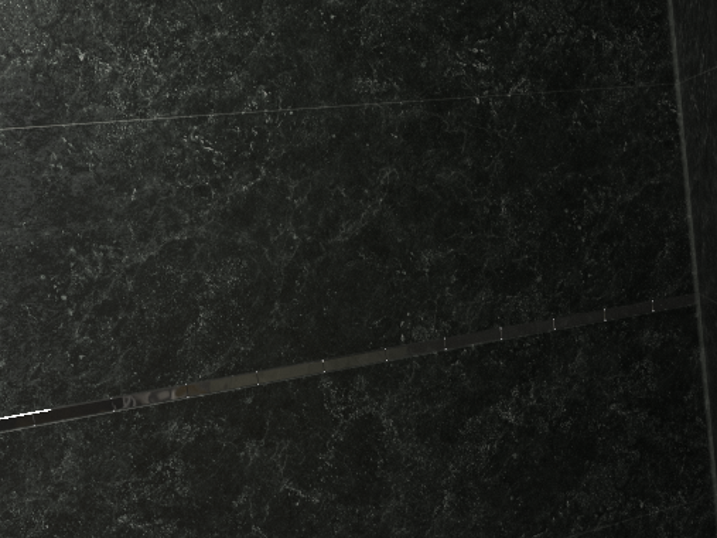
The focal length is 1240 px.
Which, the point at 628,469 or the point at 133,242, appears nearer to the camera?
the point at 133,242

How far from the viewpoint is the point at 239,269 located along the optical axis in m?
2.72

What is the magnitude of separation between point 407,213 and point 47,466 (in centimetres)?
92

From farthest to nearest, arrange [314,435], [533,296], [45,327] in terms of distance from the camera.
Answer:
[533,296], [314,435], [45,327]

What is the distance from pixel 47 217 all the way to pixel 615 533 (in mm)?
1545

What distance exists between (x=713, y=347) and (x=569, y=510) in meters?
0.55

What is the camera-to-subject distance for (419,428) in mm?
2877

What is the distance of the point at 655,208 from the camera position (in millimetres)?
3106

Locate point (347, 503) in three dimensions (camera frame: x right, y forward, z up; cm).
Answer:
(-2, 282, -53)

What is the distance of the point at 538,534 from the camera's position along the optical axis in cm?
300

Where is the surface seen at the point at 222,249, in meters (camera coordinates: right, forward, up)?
(-0.28, 2.71, 0.04)

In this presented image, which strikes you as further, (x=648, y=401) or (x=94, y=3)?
(x=648, y=401)

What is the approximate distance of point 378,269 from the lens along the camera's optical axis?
2836 mm

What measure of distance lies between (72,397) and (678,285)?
149 centimetres

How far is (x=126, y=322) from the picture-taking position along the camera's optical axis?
8.67 ft

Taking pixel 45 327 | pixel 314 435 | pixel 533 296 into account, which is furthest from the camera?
pixel 533 296

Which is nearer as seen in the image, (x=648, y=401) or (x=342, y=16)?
(x=342, y=16)

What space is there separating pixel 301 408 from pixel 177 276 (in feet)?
1.28

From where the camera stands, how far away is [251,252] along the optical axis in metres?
2.73

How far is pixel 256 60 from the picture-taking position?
8.95ft

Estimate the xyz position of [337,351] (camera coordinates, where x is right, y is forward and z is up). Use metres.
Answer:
(-0.04, 2.80, -0.18)

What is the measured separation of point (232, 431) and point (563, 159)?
1.02 metres

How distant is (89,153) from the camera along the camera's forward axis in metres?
2.61
